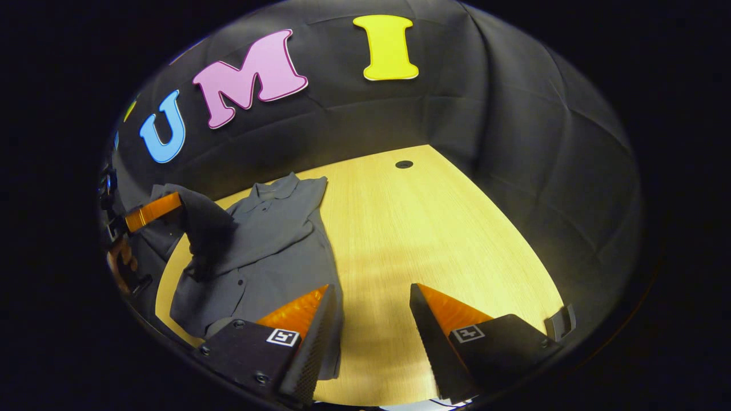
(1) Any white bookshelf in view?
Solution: No.
(2) Find the wood table. Give the pixel, then the depth in cm.
Solution: [434, 228], 31 cm
